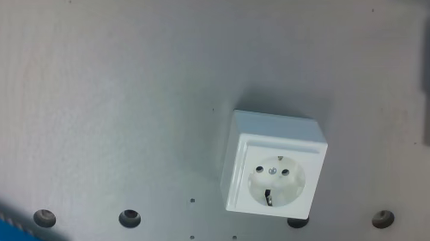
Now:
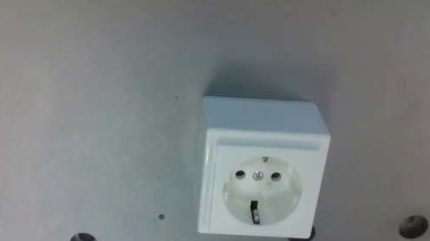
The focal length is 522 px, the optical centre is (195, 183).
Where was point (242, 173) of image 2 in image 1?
[261, 168]
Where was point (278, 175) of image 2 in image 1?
[287, 171]
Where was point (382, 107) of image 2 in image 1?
[365, 126]
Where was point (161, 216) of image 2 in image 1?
[192, 200]
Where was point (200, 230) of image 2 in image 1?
[227, 208]
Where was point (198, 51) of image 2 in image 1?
[234, 77]
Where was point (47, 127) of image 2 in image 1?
[115, 126]
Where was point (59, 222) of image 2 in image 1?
[113, 200]
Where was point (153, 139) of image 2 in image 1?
[193, 139]
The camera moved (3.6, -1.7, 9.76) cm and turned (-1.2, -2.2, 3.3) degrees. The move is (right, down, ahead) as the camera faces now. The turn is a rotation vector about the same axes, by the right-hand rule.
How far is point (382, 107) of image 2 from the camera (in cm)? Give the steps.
Same point in image 1: (365, 126)
Lens distortion: small
Without the rotation = (365, 126) rotated by (1.2, 2.2, -3.3) degrees = (384, 104)
Shift in y = 104 - 107 = -3 px, too small to triangulate
Depth ≈ 29.8 cm
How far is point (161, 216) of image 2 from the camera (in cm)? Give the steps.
Same point in image 1: (192, 200)
Lens distortion: small
Without the rotation = (192, 200) rotated by (1.2, 2.2, -3.3) degrees = (213, 189)
Shift in x = 213 - 161 = 52 px
Pixels from centre = 213 - 195 = 18 px
Depth = (focal length · move right - pixels from centre · move ahead) / shift = (522 · 3.6 - 18 · 9.76) / 52 = (1879.2 - 175.68) / 52 = 1703.52 / 52 = 32.8 cm
